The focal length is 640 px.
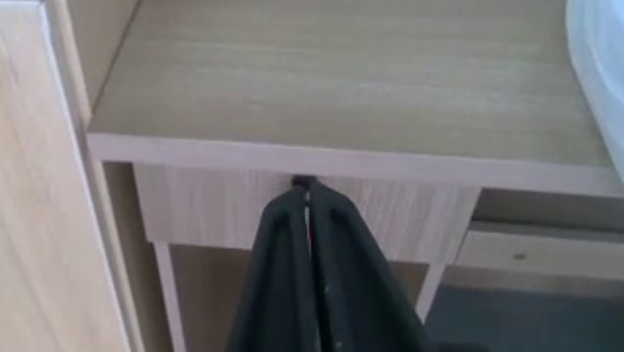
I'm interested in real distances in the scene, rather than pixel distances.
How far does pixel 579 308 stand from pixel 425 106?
0.912 meters

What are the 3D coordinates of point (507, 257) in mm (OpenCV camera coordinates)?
(184, 79, 623)

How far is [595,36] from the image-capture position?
1.696 ft

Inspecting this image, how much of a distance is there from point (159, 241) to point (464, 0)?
390 mm

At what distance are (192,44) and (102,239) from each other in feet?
0.656

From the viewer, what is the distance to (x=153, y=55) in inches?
22.77

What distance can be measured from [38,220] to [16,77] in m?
0.156

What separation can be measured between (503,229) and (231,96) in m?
0.274

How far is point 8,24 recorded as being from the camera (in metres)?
0.433

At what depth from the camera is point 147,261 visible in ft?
2.246

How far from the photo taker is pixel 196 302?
0.800 m

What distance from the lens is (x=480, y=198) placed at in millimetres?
605

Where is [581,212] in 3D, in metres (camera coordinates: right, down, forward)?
(0.248, 0.036, 0.620)

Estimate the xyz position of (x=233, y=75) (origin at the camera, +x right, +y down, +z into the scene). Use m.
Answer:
(-0.068, -0.086, 0.568)

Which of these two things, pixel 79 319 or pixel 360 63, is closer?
pixel 360 63

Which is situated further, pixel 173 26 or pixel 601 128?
pixel 173 26

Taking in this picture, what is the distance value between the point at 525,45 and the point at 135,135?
0.372m

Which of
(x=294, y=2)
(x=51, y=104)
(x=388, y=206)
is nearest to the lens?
(x=51, y=104)

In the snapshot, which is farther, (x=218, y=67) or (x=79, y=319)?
(x=79, y=319)

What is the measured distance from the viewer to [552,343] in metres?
1.238

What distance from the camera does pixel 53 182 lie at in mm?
535

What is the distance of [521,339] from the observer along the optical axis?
1.239 m

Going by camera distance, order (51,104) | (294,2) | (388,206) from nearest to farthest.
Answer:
1. (51,104)
2. (388,206)
3. (294,2)
